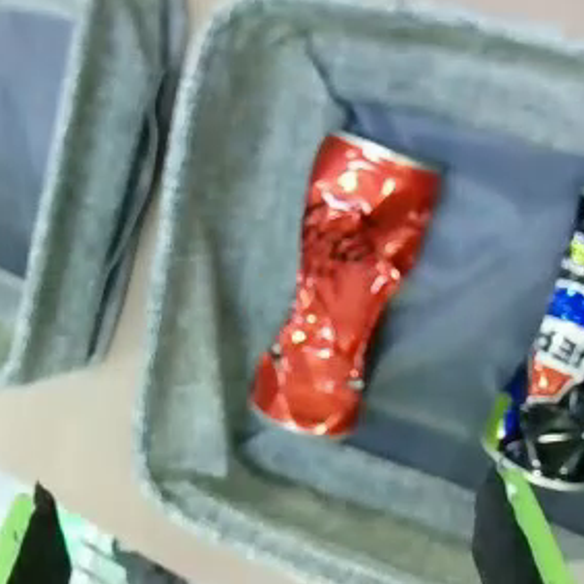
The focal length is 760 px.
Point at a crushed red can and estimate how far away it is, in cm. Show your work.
Pixel: (369, 203)
Edge pixels: (293, 426), (386, 147)
Size in pixels = sqrt((386 - 293)**2 + (426 - 147)**2) = 294 px
Actual size ~ 11.6 cm
Distance from the camera = focal length * actual size / size in pixels = 760 * 11.6 / 294 = 30.0 cm
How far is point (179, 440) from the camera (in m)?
0.328
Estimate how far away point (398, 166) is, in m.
0.276
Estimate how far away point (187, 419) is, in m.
0.330
